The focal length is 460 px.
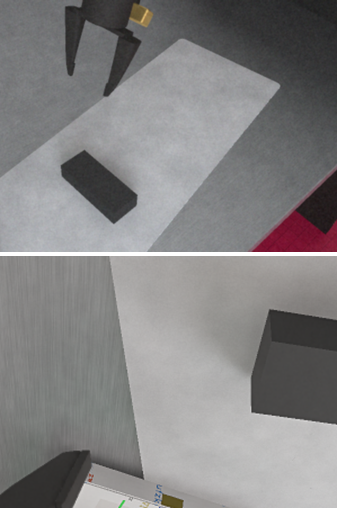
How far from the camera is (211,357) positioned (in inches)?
9.88

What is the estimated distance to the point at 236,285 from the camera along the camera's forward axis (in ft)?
0.723

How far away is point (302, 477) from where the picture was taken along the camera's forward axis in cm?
30.9

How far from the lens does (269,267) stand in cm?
21.2

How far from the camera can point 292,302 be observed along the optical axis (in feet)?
0.729

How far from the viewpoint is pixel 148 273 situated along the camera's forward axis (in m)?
0.223

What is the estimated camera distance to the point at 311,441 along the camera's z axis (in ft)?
0.932

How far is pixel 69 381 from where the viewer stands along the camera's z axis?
0.280m

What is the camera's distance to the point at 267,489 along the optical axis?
322 millimetres
